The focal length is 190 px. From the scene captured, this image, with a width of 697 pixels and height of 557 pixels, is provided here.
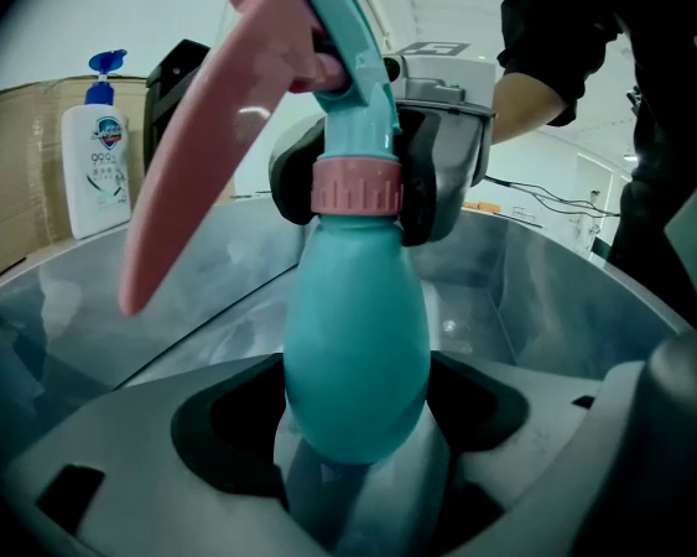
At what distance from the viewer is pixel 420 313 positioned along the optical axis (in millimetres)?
62

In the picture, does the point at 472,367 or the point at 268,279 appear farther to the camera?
the point at 268,279

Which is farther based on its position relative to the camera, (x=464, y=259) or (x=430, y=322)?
(x=464, y=259)

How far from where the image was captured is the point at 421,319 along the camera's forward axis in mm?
63

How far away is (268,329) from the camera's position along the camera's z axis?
0.711 feet

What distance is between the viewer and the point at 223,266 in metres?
0.220

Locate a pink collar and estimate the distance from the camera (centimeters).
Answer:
(355, 187), 4.7 centimeters

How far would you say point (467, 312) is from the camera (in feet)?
0.753

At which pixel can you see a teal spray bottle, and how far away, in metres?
(355, 355), 0.056 metres

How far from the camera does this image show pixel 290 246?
1.117 feet

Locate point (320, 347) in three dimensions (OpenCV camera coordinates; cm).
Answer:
(-0.9, 2.2, 5.9)

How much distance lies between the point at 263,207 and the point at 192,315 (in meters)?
0.174

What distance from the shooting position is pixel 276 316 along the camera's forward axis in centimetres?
23.9

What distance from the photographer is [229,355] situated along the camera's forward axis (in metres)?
0.178

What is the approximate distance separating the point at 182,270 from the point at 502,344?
365 millimetres

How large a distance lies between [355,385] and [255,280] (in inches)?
10.68

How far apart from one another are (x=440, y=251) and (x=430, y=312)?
0.112 m

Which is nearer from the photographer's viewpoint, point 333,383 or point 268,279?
point 333,383

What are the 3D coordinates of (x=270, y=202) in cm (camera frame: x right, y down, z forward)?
(-12.1, -11.6, 26.3)
